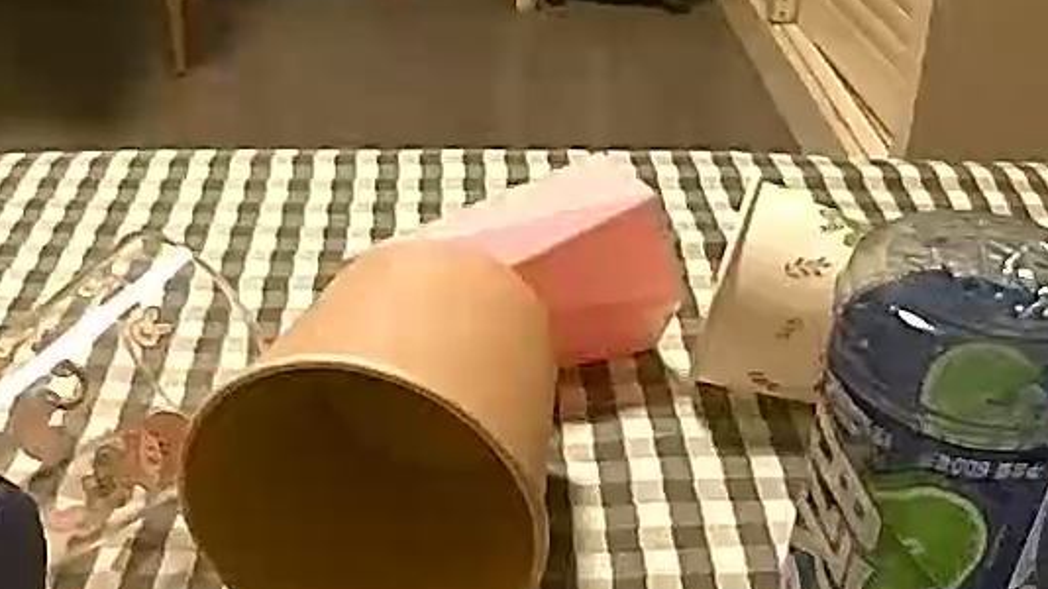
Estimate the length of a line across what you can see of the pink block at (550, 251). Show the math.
Actual span ≈ 6.1 cm
Endpoints: (522, 184), (597, 362)
Apparent span = √((597 − 522)² + (362 − 184)²) = 193 px
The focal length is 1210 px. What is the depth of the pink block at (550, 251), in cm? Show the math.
Distance from the camera = focal length × actual span / apparent span = 1210 × 6.1 / 193 = 38.2 cm
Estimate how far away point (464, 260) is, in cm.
32.4
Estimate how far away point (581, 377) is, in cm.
39.2
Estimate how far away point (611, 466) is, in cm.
35.1
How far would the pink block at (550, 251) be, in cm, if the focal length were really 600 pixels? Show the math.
Distance from the camera = focal length × actual span / apparent span = 600 × 6.1 / 193 = 19.0 cm
